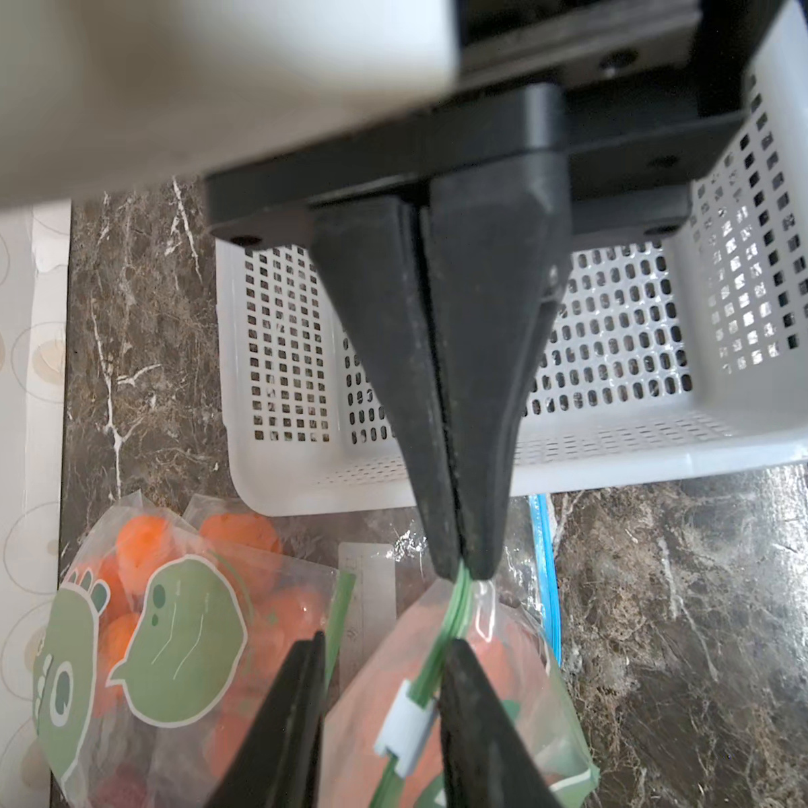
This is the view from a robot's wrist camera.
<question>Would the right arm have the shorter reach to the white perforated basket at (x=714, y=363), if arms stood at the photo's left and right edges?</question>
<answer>Yes</answer>
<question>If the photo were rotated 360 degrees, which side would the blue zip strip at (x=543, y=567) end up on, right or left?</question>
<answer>Right</answer>
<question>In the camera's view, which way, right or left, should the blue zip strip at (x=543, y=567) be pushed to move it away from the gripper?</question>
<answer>Right</answer>
